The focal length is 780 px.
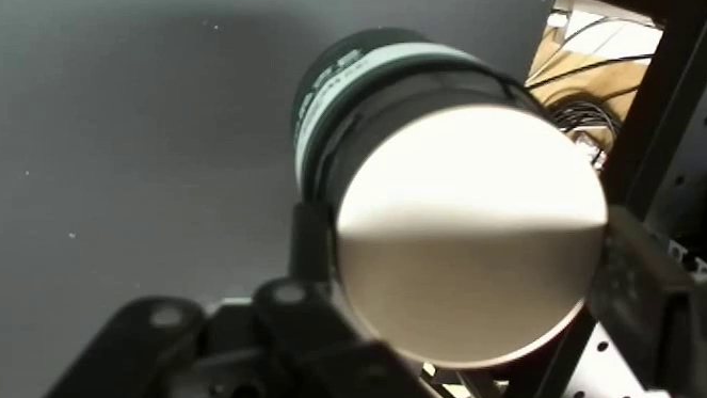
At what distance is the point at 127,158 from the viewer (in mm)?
328

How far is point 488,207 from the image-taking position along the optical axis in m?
0.16

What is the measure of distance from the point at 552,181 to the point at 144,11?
0.21 metres

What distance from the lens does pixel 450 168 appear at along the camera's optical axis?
153mm

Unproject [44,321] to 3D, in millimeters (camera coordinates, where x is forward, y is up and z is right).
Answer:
(347, -55, -138)

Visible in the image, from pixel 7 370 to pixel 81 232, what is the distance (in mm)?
76

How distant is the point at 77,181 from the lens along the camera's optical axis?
1.071 feet

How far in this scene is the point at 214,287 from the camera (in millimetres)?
364

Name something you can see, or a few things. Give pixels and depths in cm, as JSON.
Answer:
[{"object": "cap", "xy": [472, 237], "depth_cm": 15.8}]

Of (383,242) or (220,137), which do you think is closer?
(383,242)

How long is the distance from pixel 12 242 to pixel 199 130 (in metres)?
0.09

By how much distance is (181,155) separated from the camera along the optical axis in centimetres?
33.5

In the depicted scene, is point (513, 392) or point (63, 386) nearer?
point (63, 386)

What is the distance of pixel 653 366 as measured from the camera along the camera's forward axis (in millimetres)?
140

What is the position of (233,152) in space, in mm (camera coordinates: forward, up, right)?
(341, 21, -53)

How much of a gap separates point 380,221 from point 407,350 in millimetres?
29

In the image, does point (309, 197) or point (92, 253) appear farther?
point (92, 253)

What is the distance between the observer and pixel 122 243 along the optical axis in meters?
0.34
